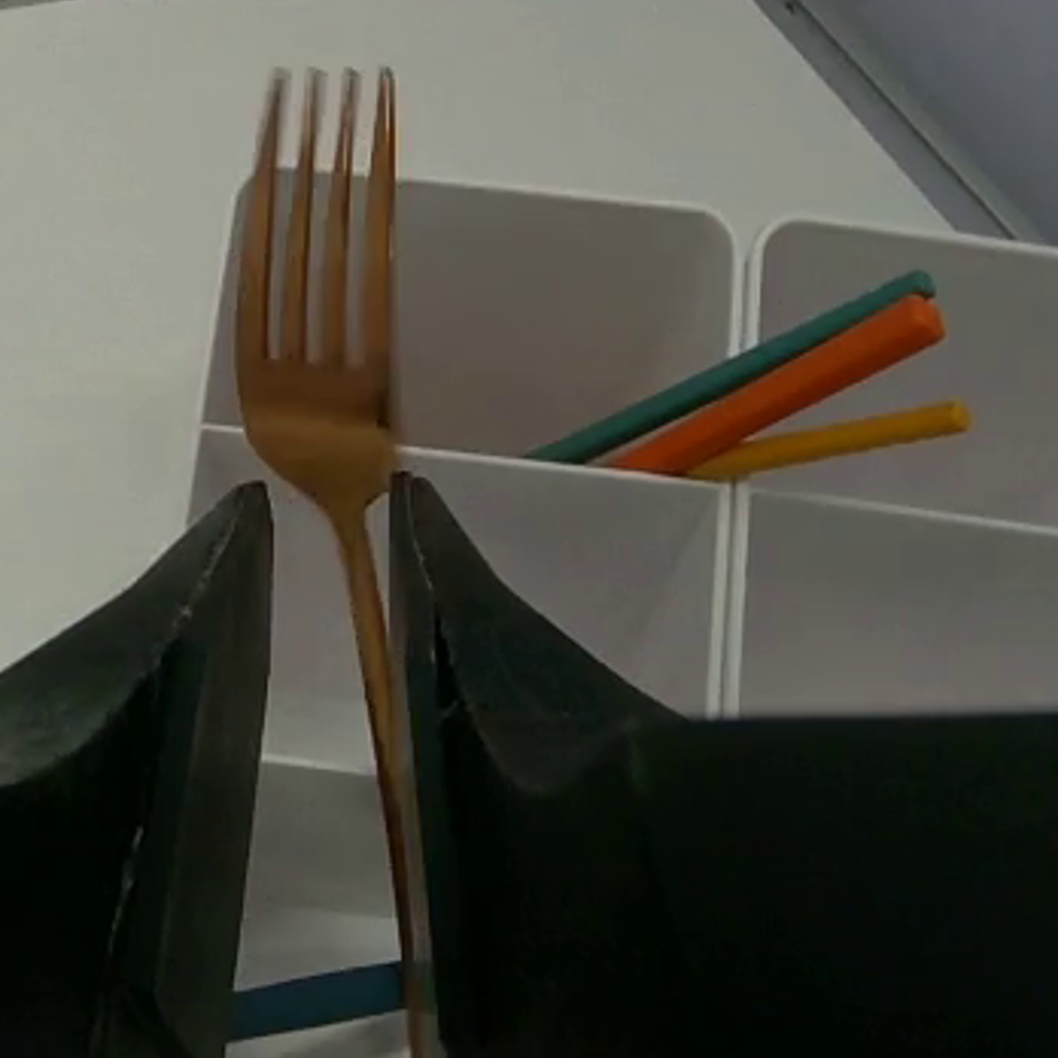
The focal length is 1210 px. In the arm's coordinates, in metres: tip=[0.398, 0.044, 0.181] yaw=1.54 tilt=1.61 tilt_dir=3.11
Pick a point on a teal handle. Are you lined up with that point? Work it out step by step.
Teal handle: pixel (734, 375)
Spot straight below the gripper: (336, 784)
Offset right in the picture ≈ 0.067 m
Offset up in the picture ≈ 0.047 m
Picture right, in the arm's axes = (cos(yaw), sin(yaw)) = (cos(1.54), sin(1.54)) = (0.031, 1.000)
Picture up, in the arm's axes = (-sin(yaw), cos(yaw)) = (-1.000, 0.031)
Move = offset right × picture right + offset up × picture up = 0.067 × (0.031, 1.000) + 0.047 × (-1.000, 0.031) = (-0.045, 0.068) m
Target = tip + move = (0.398, 0.044) + (-0.045, 0.068) = (0.353, 0.112) m
Length of the move = √((-0.045)² + 0.068²) = 0.082 m
Lined up (within 0.02 m)? 0.082 ≥ 0.02, so no
